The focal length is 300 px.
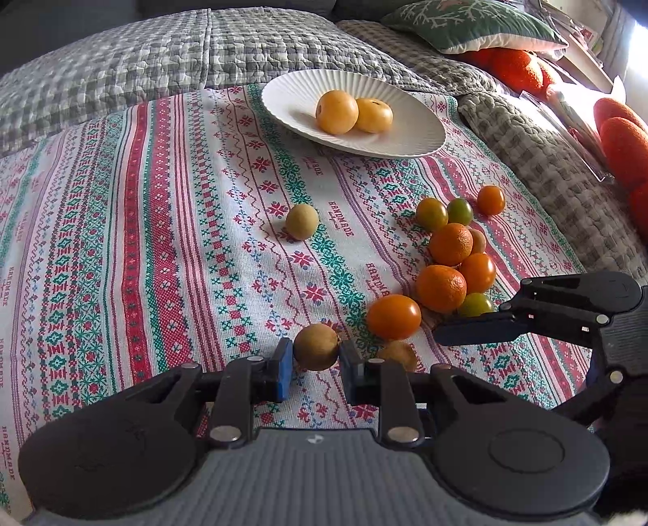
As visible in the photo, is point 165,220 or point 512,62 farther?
point 512,62

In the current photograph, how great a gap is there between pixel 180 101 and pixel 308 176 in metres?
0.203

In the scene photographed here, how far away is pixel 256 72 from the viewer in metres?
0.344

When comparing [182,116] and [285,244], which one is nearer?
[285,244]

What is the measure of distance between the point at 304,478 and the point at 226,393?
4.3cm

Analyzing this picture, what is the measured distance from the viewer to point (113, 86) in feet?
0.891

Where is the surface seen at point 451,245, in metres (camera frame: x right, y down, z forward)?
(0.108, -0.025, 0.221)

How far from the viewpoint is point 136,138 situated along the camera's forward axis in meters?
0.266

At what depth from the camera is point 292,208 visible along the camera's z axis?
250 mm

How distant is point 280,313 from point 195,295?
0.057m

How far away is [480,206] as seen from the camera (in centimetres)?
28.7

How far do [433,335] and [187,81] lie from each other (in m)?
0.407

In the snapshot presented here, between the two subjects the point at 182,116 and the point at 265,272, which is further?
the point at 182,116

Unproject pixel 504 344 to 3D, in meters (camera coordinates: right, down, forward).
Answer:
(0.150, 0.054, 0.201)

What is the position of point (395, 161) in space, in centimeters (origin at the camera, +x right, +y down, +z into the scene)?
(8.5, -12.2, 29.5)

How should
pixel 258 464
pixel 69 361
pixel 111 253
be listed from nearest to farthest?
1. pixel 258 464
2. pixel 69 361
3. pixel 111 253

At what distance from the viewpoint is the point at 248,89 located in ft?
1.106

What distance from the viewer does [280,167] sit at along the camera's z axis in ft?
0.874

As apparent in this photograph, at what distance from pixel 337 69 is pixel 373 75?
57 mm

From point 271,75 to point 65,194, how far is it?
30.6 cm

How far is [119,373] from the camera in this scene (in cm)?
15.2

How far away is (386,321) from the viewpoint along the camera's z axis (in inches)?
7.27

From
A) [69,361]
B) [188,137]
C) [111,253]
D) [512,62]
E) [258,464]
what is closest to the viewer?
[258,464]
